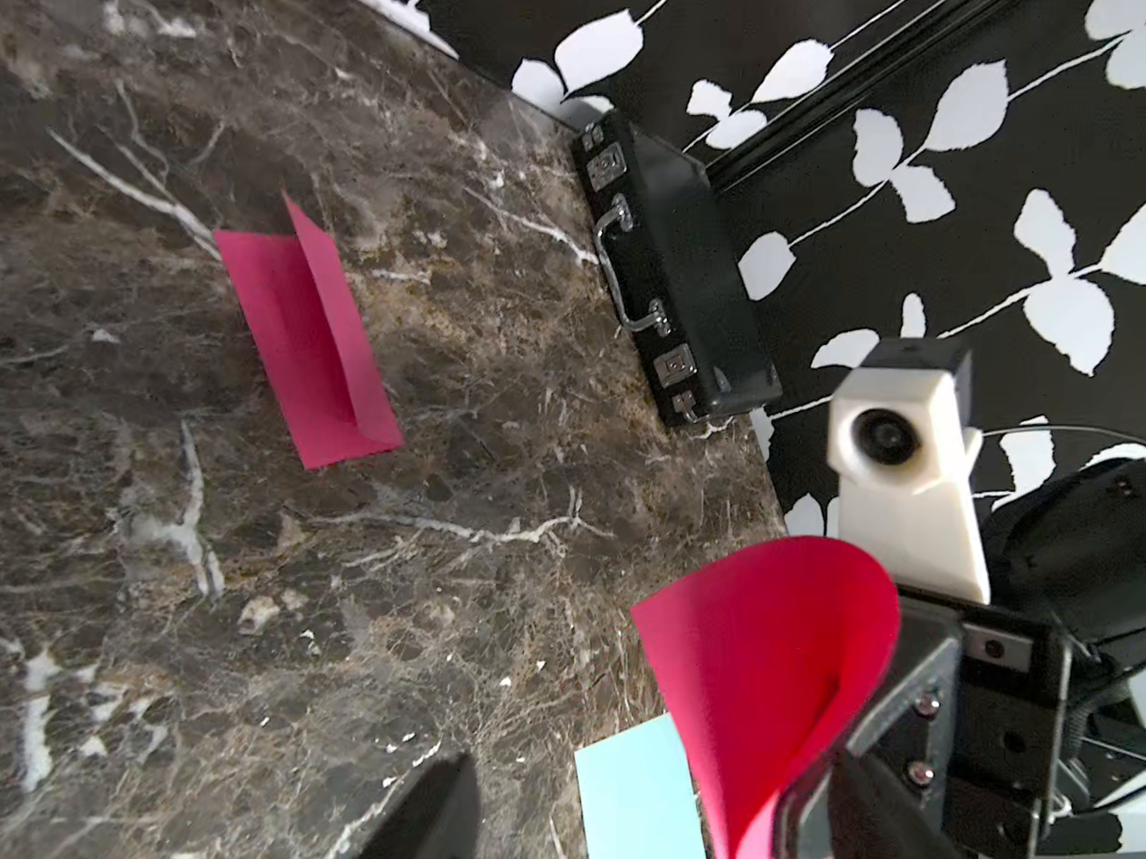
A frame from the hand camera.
A gripper closing on the folded magenta sheet needs an opening of about 0.05 m.
The overall length of the folded magenta sheet works out to 0.12 m.
